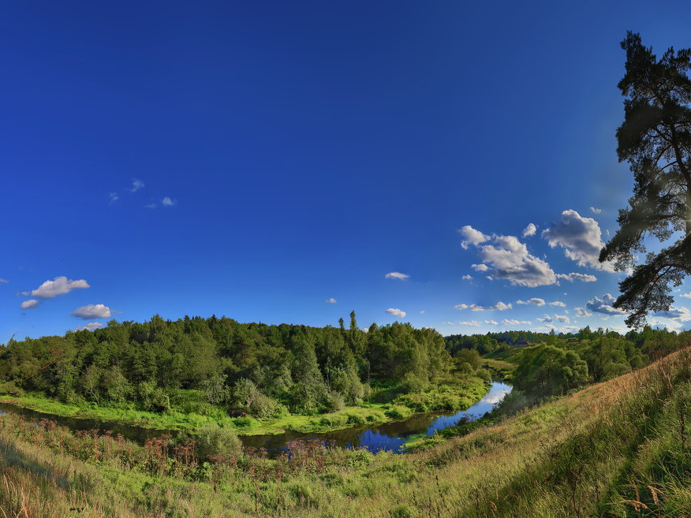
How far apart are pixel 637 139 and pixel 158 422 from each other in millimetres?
51044

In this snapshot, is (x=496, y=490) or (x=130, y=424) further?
(x=130, y=424)

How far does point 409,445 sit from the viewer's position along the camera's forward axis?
97.8 feet

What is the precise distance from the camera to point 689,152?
15.8 metres

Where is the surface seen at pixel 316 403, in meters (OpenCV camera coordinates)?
(-4.74, 20.61, 49.30)

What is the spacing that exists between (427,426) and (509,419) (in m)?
21.1

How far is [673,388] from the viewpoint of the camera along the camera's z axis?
6.11 metres

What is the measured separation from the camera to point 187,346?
59226mm

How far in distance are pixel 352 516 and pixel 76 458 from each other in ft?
46.2

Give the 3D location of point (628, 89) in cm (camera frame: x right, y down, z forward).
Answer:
(1166, -717, 1666)

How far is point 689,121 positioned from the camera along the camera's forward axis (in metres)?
15.6

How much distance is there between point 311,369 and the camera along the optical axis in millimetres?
55208

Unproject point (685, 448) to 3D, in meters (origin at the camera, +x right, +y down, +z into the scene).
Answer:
(3.48, 1.99, 4.21)

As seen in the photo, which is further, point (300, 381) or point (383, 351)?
point (383, 351)

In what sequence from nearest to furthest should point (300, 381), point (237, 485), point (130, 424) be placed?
1. point (237, 485)
2. point (130, 424)
3. point (300, 381)

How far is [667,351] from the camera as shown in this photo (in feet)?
46.9

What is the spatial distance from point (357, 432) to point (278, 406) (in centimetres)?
1241

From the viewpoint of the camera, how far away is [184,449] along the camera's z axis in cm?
1797

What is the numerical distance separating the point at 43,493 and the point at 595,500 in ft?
23.8

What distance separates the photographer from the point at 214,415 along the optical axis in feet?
146

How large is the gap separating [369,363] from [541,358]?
3961cm

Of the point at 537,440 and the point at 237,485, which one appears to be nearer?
the point at 537,440

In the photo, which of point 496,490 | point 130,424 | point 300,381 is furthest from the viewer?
point 300,381
